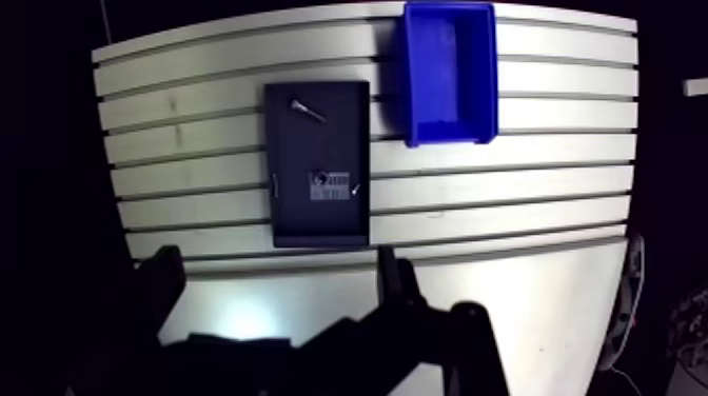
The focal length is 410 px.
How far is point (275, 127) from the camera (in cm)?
49.5
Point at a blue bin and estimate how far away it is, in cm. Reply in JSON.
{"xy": [451, 37], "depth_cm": 46.5}
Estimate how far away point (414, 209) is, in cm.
54.3
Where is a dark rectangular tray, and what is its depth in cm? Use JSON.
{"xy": [318, 150], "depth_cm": 50.5}
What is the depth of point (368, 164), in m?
0.493
